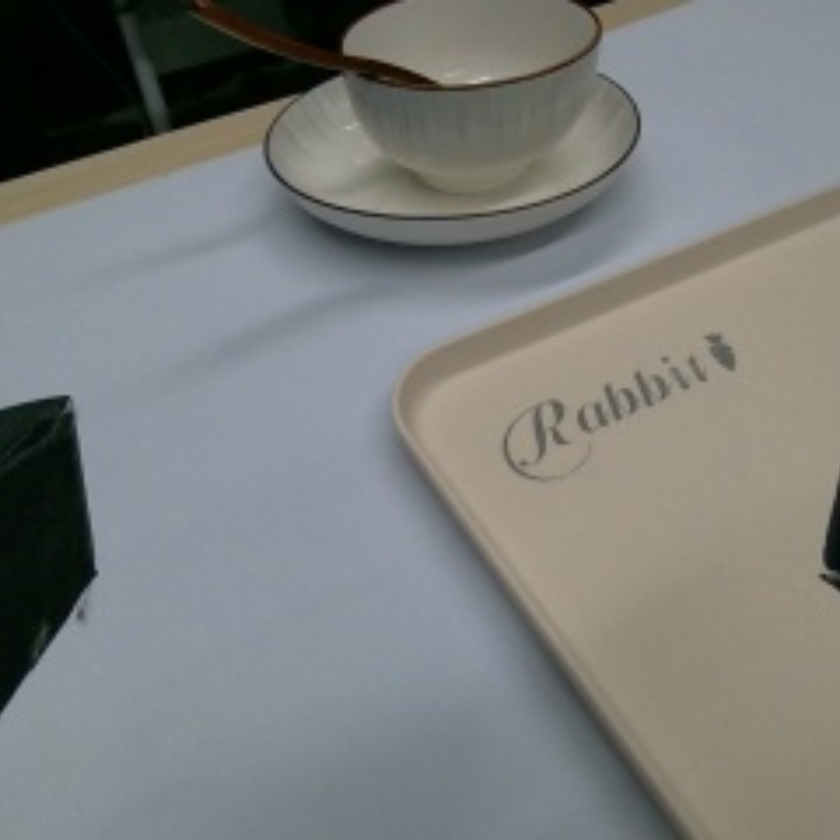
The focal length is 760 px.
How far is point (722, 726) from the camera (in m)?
0.19
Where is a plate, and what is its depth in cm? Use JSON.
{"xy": [351, 187], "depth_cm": 38.1}
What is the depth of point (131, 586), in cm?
23.4
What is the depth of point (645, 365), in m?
0.28
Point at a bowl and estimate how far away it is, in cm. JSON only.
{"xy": [505, 50], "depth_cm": 37.4}
